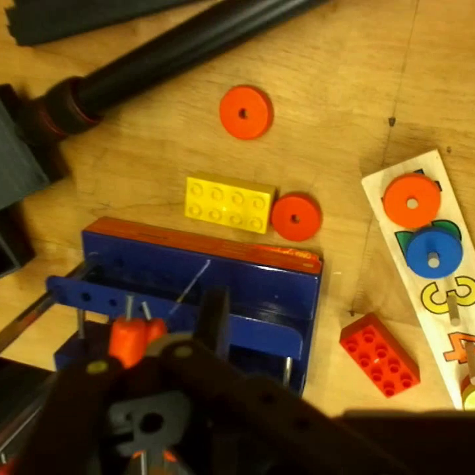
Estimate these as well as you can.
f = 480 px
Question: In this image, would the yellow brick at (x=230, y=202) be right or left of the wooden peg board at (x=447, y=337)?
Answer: Left

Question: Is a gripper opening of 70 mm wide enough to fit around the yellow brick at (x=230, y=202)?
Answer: Yes

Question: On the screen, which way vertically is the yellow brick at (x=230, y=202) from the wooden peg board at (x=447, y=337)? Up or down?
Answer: Up

